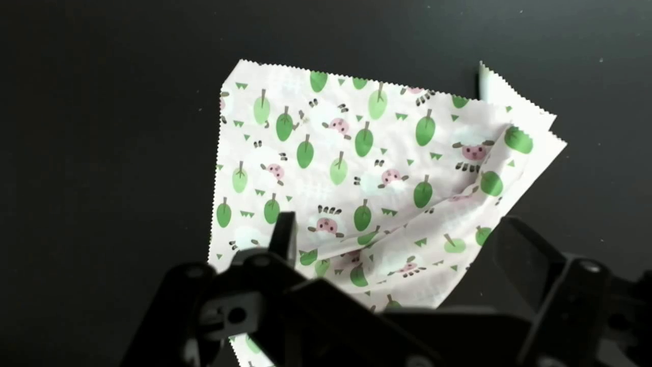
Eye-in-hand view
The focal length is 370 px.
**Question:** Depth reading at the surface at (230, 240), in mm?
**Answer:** 294 millimetres

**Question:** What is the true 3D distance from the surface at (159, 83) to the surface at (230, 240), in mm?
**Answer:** 129 millimetres

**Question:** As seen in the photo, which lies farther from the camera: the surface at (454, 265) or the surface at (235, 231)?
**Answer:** The surface at (235, 231)

